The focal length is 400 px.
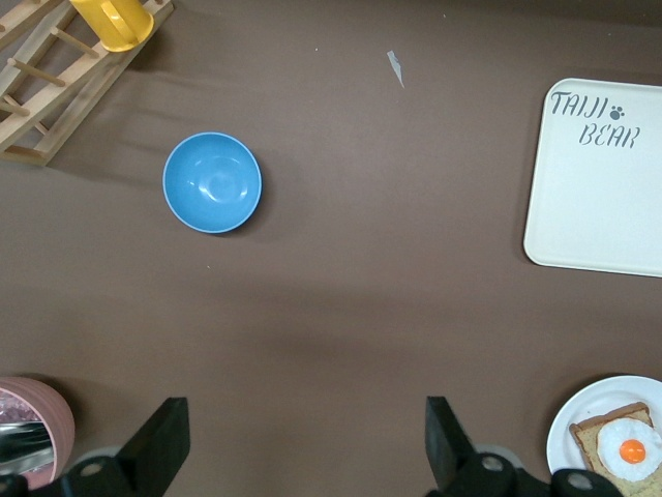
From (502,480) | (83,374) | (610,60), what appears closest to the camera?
(502,480)

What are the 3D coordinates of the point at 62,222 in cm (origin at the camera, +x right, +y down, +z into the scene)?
(-41.1, -4.7, 60.1)

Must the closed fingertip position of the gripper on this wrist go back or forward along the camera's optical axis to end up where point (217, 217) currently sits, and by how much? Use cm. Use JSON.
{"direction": "forward", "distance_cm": 41.2}

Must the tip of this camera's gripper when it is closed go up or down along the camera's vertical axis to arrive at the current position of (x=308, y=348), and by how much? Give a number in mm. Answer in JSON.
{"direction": "down", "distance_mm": 83}

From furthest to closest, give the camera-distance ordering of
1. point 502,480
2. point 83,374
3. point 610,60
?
point 83,374
point 610,60
point 502,480

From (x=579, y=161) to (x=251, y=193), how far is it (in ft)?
1.551

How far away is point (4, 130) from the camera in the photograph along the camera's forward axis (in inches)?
19.25

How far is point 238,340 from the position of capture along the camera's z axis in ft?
2.014

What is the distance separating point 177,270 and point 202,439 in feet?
0.892

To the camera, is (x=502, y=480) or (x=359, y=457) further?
(x=359, y=457)

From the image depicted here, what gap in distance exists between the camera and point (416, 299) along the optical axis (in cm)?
60.1

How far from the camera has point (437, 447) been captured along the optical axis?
0.435ft

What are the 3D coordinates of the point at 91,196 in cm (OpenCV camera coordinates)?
(-36.4, -8.5, 59.6)

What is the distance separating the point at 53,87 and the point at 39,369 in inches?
16.79

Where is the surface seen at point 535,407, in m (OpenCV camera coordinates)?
(0.309, 0.237, 0.612)

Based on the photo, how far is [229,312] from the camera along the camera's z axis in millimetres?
610

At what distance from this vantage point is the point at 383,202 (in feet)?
1.926

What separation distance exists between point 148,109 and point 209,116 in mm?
90

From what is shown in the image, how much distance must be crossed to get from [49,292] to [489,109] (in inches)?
28.19

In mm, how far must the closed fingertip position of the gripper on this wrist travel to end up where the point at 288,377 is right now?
475

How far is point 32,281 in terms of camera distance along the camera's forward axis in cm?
61.3

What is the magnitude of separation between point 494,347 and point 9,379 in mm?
727

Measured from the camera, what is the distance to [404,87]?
0.569 meters

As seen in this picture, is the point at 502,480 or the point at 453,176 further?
the point at 453,176

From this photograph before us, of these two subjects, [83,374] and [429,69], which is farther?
[83,374]

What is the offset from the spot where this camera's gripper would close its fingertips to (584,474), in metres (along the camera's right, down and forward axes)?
(0.070, -0.009, -0.069)

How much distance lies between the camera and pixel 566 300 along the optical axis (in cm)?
59.5
